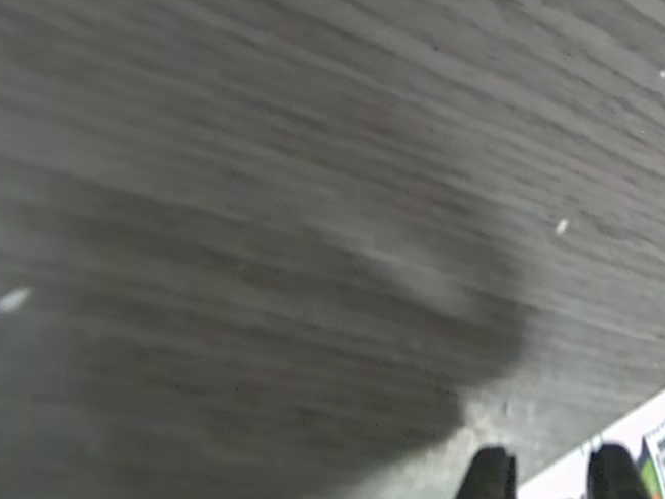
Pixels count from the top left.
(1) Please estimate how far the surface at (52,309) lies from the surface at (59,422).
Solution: Around 1.2 cm
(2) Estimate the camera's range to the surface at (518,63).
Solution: Around 8.5 cm
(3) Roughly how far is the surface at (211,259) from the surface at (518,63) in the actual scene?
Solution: Around 4.3 cm
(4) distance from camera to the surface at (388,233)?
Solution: Around 9.0 cm
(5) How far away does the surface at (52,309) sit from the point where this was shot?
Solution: Around 8.7 cm
